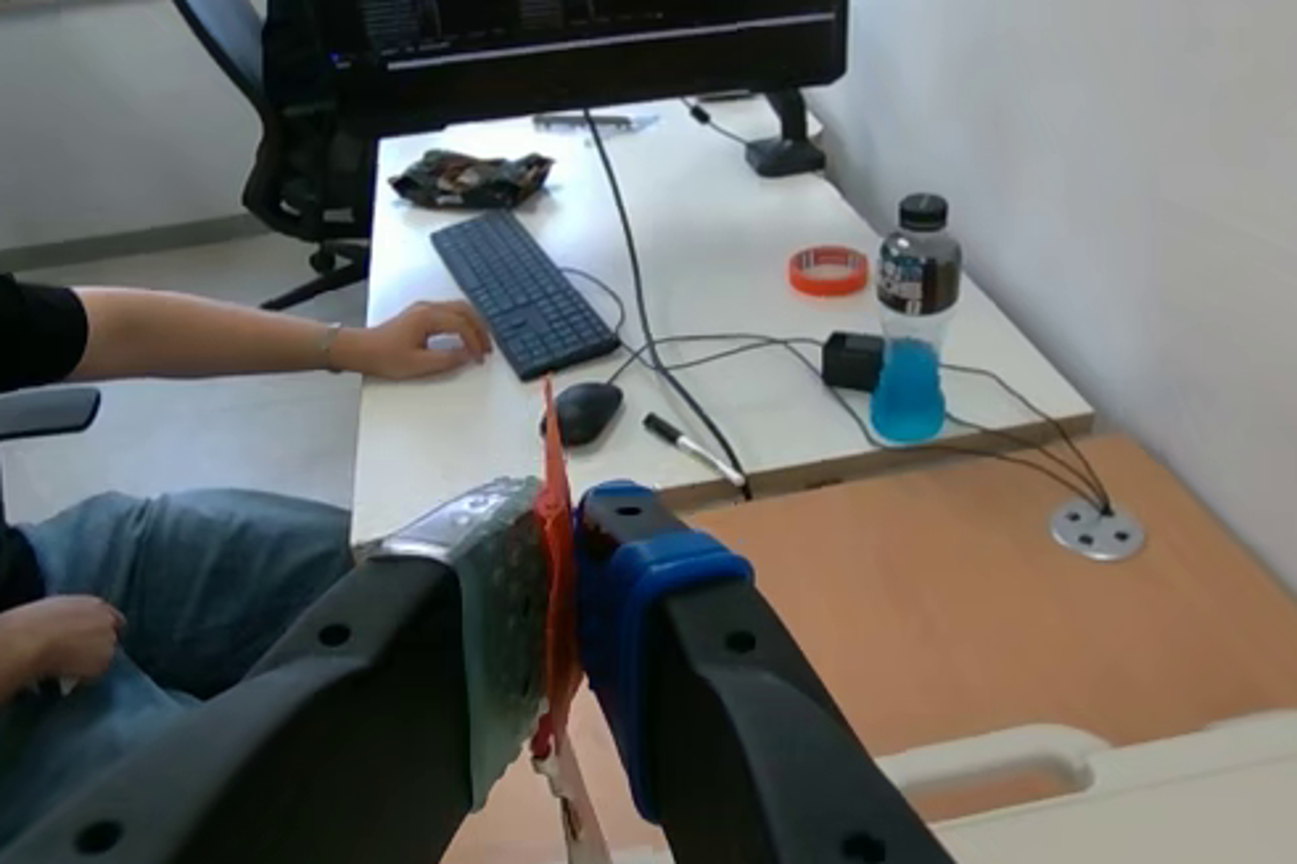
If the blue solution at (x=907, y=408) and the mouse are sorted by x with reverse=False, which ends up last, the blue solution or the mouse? The blue solution.
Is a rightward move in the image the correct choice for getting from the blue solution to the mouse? No.
